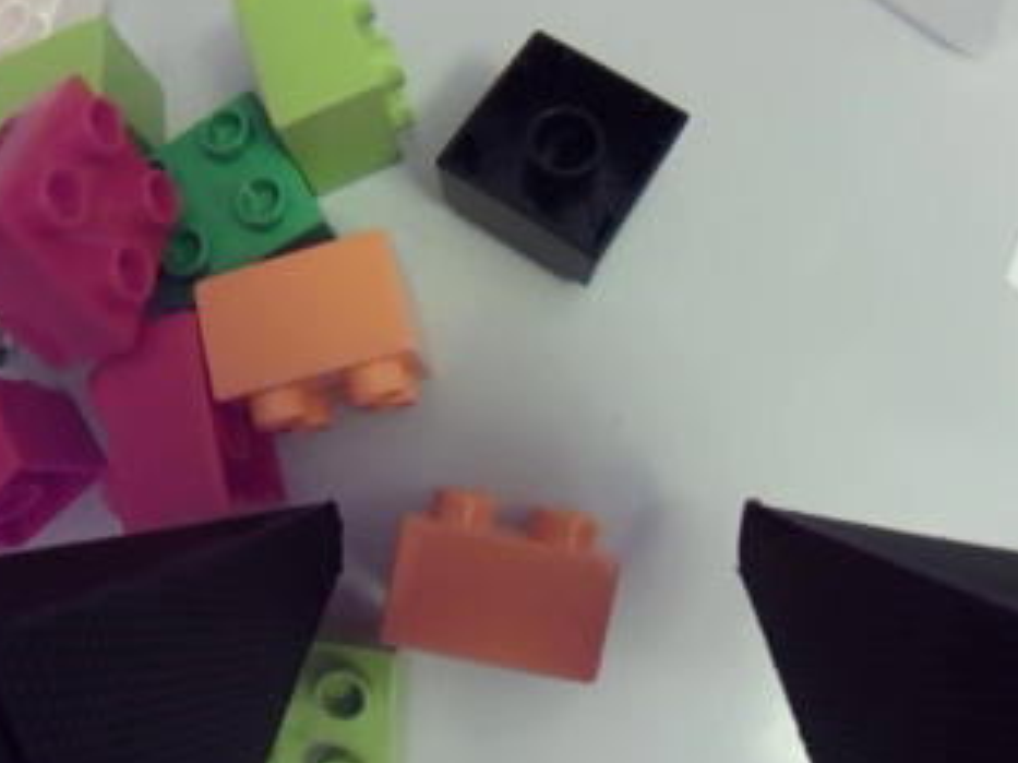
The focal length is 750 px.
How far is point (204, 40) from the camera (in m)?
0.147
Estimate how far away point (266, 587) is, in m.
0.083
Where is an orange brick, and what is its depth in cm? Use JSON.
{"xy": [505, 587], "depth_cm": 9.9}
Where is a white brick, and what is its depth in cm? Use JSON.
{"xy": [24, 18], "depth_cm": 12.4}
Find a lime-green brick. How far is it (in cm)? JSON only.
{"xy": [322, 67], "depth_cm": 11.3}
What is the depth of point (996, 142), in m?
0.153
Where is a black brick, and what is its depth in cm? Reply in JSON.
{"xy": [558, 145], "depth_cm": 12.8}
